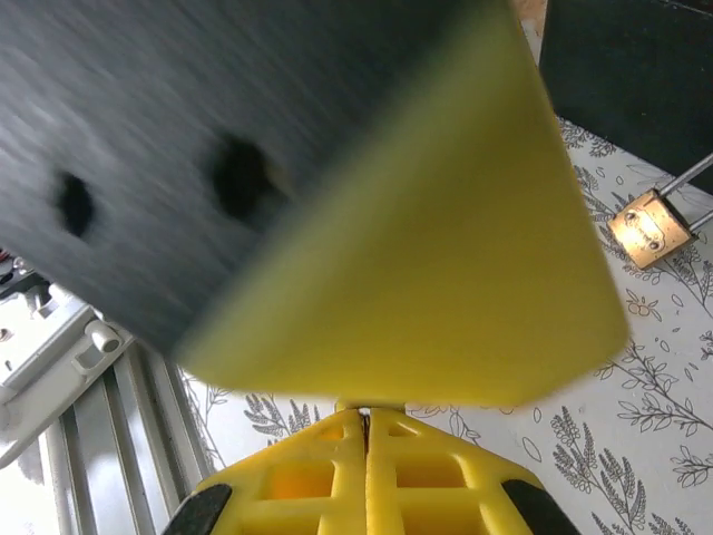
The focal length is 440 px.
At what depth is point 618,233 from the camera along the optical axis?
0.211 m

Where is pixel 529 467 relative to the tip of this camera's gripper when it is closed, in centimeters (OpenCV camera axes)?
(7.2, 5.1, 9.4)

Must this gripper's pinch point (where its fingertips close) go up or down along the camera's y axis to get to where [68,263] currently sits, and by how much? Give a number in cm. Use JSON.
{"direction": "up", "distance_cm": 3.6}

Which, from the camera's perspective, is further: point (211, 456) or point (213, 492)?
point (211, 456)

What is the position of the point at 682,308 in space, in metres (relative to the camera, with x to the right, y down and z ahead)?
(0.149, 0.019, 0.199)

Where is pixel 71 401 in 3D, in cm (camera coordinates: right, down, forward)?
(-16.5, 7.7, 24.6)

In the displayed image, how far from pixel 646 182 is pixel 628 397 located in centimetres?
11.6

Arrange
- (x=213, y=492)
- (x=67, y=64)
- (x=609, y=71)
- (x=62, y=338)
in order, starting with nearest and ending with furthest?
1. (x=67, y=64)
2. (x=213, y=492)
3. (x=609, y=71)
4. (x=62, y=338)

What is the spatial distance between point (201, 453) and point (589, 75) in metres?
0.280

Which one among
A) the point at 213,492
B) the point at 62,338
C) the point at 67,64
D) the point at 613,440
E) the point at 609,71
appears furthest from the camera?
the point at 62,338

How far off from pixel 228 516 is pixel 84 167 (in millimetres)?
47

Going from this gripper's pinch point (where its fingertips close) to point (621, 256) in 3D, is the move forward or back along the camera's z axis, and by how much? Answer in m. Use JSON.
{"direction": "forward", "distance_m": 0.123}

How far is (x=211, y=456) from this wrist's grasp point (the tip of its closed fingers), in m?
0.162

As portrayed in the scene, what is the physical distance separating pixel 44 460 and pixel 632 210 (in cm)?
33.7

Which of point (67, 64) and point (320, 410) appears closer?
point (67, 64)

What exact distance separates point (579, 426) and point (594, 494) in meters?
0.027

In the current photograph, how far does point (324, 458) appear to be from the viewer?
0.072m

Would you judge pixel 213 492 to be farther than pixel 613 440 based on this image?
No

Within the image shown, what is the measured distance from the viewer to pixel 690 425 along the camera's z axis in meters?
0.179

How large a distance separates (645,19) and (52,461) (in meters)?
0.363

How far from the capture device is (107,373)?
0.259 m

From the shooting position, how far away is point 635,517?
171 mm

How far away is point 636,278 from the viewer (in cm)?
21.0

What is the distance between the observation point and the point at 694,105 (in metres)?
0.192

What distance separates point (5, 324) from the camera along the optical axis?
0.937ft

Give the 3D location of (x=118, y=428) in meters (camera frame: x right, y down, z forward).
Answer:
(-0.135, 0.090, 0.241)

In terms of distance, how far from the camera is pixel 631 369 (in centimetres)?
19.4
